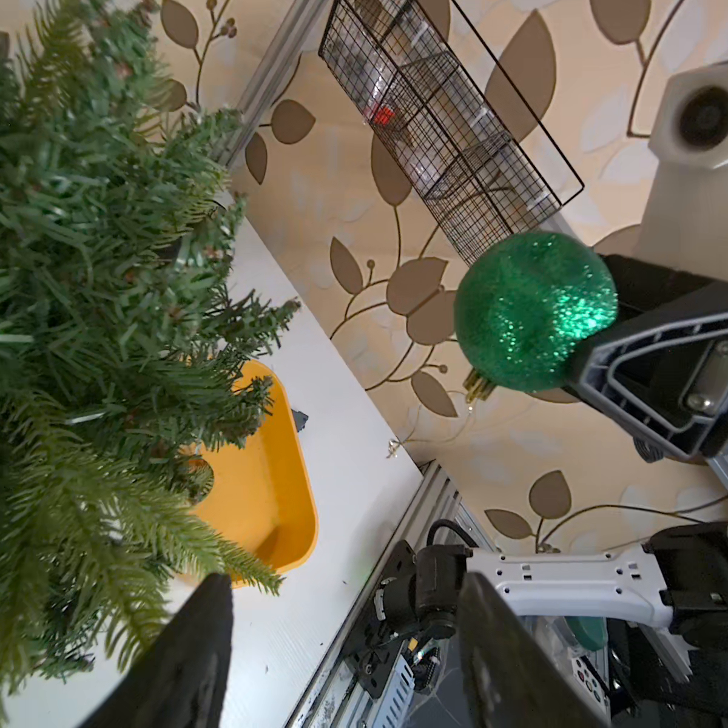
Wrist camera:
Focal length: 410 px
**Left or right: which way does the glittery green bauble travel to reach the yellow tray at (258, 506) in this shot?**
Left

**The yellow tray at (258, 506) stays put; to reach it, must the glittery green bauble move farther from the camera or closer to it?**
Farther

**In the image, should the yellow tray at (258, 506) move up or down to reach the glittery green bauble?**
Up

